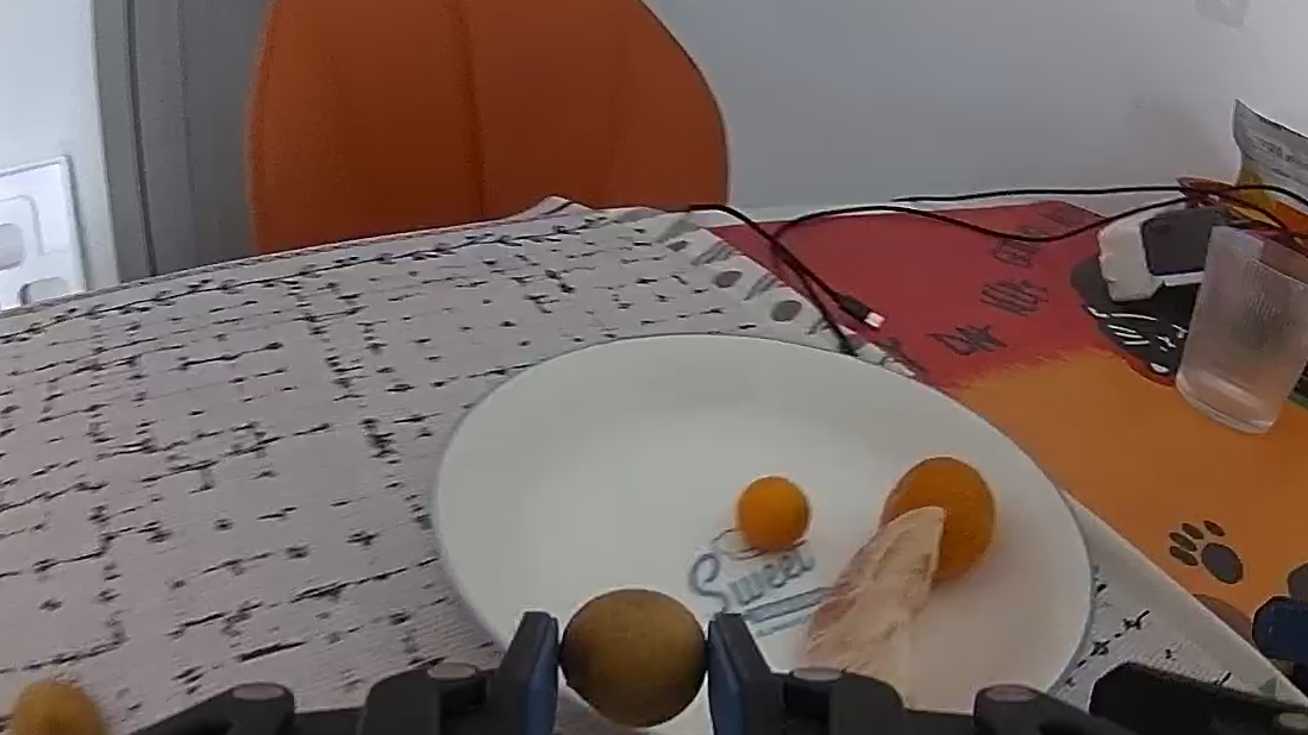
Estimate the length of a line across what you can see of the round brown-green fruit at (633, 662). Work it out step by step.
True size ≈ 2.3 cm
Endpoints: (633, 589), (633, 727)
Size in pixels = 727 − 589 = 138 px
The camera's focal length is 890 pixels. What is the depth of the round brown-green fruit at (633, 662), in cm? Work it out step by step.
Depth = focal length × true size ÷ size in pixels = 890 × 2.3 ÷ 138 = 14.8 cm
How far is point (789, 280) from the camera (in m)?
0.50
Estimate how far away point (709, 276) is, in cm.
49.1
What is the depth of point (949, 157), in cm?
95.1
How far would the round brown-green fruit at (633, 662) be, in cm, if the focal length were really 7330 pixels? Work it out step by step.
Depth = focal length × true size ÷ size in pixels = 7330 × 2.3 ÷ 138 = 122.2 cm
